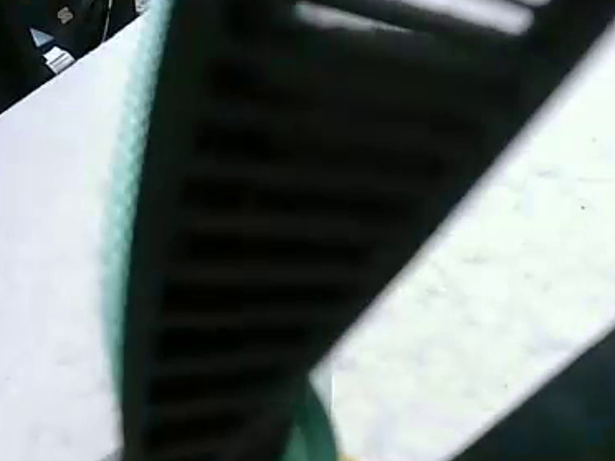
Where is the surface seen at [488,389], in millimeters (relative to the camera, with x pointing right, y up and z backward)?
(75, -66, -308)

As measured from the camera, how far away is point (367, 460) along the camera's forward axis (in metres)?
0.29

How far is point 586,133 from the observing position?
16.40 inches

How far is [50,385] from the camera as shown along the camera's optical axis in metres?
0.36

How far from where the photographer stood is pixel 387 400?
0.32 meters

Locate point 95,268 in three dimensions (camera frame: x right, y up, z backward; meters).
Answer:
(-0.122, -0.022, -0.424)

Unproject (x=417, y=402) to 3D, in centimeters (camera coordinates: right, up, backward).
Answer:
(4.6, -7.2, -31.1)

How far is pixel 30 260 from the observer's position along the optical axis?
440 mm

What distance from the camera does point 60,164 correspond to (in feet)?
1.66

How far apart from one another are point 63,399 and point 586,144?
0.30 m

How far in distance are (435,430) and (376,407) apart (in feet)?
0.09

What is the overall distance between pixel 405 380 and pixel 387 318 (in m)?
0.04

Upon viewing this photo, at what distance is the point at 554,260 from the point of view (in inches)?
13.90

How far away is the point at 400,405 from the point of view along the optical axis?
31.2cm

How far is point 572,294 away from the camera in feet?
1.10

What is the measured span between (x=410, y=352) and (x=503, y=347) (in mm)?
39
